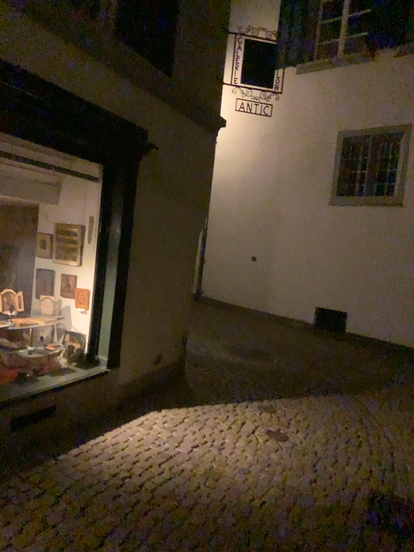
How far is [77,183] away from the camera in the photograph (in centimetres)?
399

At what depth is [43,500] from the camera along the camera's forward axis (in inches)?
102

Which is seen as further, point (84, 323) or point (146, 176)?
point (146, 176)

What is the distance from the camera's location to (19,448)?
3.02 meters

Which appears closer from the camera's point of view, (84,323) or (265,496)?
(265,496)

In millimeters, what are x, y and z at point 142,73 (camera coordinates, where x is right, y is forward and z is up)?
(-535, 3848, 1647)

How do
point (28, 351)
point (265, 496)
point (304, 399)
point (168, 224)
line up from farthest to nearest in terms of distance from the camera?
point (304, 399)
point (168, 224)
point (28, 351)
point (265, 496)

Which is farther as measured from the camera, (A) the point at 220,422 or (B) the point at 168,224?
(B) the point at 168,224

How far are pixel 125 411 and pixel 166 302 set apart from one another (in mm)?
1192

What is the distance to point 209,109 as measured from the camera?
16.2ft

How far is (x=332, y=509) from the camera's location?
2980mm

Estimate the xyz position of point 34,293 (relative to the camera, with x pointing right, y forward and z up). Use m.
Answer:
(-1.50, 4.02, -0.20)

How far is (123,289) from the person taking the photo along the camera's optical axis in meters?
3.99

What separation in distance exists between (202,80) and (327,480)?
153 inches

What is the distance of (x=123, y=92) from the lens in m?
3.68

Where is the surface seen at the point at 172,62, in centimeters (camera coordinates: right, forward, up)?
(-31, 428, 193)

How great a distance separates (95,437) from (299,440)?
173cm

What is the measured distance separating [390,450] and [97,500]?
263cm

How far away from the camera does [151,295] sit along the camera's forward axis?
449 centimetres

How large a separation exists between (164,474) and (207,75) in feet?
12.6

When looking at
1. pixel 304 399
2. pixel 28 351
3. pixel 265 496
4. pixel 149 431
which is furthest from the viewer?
pixel 304 399

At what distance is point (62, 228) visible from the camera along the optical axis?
4098 mm

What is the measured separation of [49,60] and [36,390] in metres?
2.22
